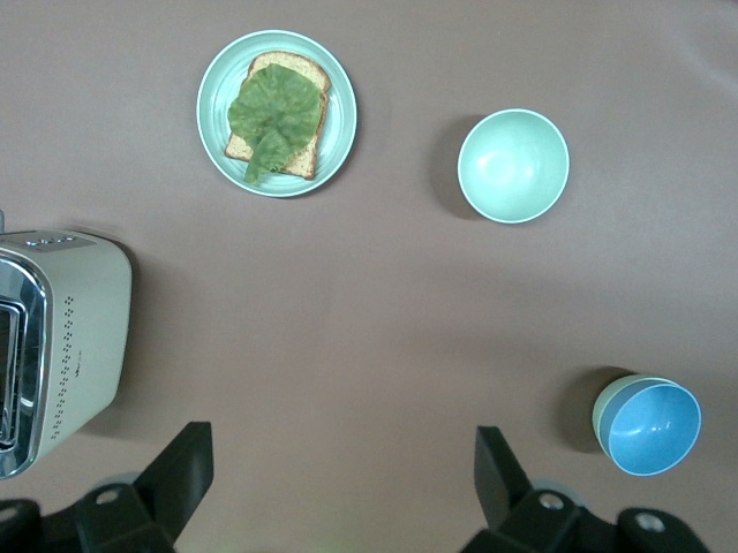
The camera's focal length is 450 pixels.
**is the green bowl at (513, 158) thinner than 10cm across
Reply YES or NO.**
NO

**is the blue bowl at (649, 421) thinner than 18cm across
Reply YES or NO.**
YES

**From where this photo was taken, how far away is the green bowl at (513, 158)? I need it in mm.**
574mm

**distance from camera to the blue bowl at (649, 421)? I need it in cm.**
62.8cm

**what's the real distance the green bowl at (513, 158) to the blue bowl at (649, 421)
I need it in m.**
0.418m

